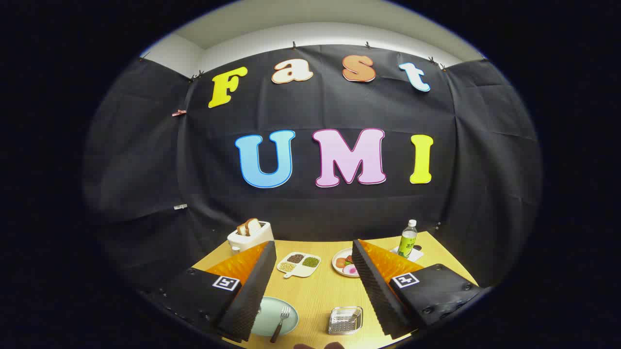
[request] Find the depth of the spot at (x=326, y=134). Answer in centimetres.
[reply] 71.7 cm
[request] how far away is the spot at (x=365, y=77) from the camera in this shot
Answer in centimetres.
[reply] 65.6 cm
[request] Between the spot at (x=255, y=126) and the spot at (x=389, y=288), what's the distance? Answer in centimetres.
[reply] 85.9 cm
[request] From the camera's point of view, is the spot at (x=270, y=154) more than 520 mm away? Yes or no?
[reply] yes
